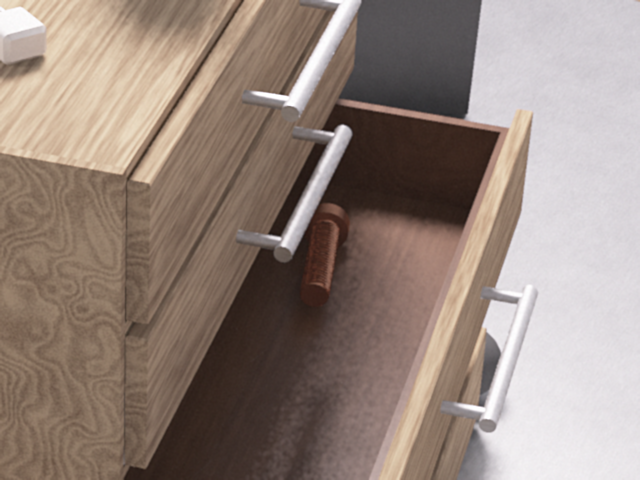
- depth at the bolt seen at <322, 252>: 5 feet
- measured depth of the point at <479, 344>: 6 feet
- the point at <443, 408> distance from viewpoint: 4 feet
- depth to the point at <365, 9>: 7 feet
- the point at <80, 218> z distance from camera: 4 feet
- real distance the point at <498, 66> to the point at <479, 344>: 2 feet
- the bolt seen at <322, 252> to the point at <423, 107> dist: 2 feet
